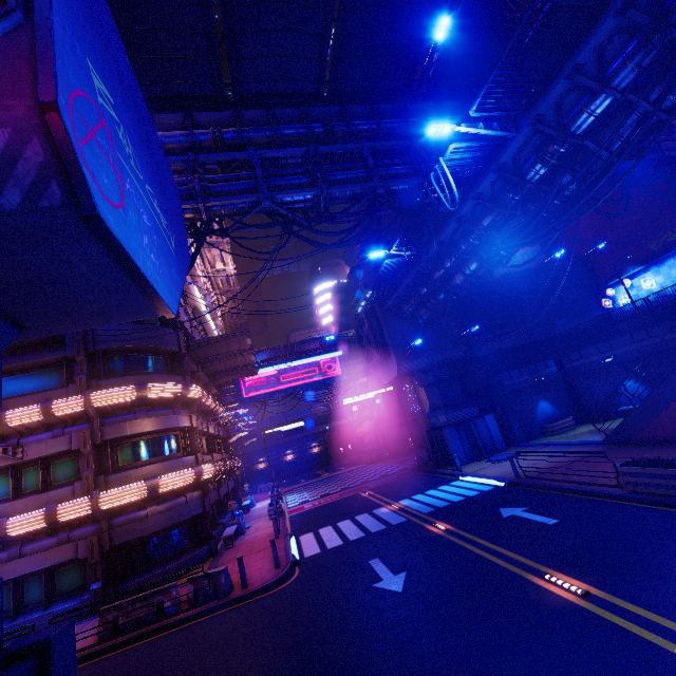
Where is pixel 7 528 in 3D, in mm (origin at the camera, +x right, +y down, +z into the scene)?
(-13939, 8051, 14273)

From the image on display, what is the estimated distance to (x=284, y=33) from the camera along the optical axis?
509 inches

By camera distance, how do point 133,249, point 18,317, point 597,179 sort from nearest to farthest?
point 133,249, point 18,317, point 597,179

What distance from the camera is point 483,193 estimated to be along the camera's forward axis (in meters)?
14.4

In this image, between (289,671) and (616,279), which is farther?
(616,279)

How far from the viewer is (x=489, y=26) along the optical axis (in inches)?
582

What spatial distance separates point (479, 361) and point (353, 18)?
937 inches

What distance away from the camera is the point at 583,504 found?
1170 centimetres

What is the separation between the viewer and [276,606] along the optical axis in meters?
10.6

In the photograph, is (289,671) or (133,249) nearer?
(133,249)

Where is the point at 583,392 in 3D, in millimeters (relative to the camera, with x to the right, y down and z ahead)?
(18777, 4159, 25844)

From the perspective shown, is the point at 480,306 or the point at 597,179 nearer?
the point at 597,179

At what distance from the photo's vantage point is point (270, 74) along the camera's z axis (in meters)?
14.1

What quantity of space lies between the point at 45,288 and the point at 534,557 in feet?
40.7

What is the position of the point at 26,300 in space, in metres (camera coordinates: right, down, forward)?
(-4.64, -0.56, 5.05)

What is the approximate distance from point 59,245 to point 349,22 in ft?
48.6

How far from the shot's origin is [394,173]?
51.1 feet

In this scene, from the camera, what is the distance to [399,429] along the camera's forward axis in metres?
43.0

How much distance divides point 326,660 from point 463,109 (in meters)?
22.5

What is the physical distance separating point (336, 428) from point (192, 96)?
190 ft

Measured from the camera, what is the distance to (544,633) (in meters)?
6.38

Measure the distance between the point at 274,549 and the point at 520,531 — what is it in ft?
30.1

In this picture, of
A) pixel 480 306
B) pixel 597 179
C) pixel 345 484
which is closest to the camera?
pixel 597 179
